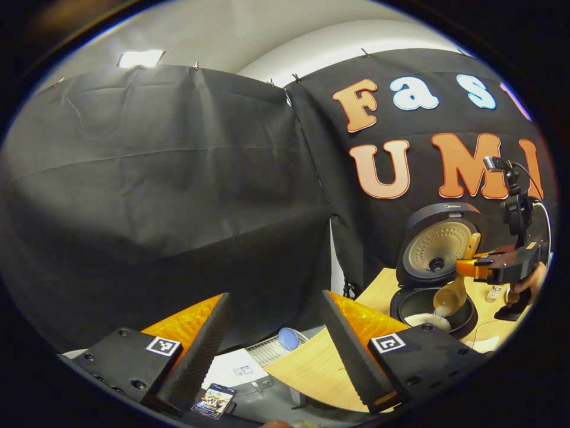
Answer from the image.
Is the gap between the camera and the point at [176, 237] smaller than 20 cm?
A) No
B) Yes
A
